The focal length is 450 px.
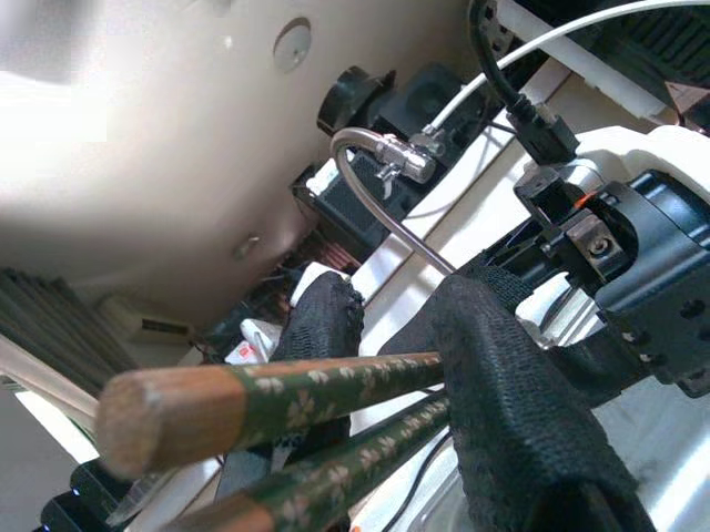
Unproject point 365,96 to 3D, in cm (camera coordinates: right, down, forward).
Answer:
(1.7, -26.3, 69.7)

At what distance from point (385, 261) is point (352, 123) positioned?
24.1 centimetres

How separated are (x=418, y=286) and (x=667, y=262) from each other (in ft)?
1.638

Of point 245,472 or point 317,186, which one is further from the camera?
point 317,186

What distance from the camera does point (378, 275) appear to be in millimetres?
601

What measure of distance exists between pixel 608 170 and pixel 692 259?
0.059 m

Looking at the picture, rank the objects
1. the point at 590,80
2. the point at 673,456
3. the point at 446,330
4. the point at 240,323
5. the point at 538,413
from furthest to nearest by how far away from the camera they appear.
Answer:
the point at 240,323 → the point at 590,80 → the point at 673,456 → the point at 446,330 → the point at 538,413

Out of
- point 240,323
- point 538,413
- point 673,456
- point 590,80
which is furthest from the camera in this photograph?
point 240,323

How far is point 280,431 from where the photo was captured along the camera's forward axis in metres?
0.065

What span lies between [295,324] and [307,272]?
0.489 m

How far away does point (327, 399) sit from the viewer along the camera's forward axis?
68 mm

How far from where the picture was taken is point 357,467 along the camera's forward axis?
6.9 centimetres

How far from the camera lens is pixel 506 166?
642 mm

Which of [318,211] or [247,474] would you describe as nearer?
[247,474]

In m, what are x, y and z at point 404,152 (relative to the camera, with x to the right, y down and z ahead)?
(0.045, -0.103, 0.407)

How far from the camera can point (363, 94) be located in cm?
69.6

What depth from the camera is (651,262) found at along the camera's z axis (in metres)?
0.131

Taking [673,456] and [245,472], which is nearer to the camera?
[245,472]

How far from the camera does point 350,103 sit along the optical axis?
691 mm

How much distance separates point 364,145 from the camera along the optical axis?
0.443m

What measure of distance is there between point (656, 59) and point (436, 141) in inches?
11.03

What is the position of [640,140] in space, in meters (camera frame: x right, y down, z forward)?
(0.100, -0.044, 0.155)

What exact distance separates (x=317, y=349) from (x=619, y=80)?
1.968 ft
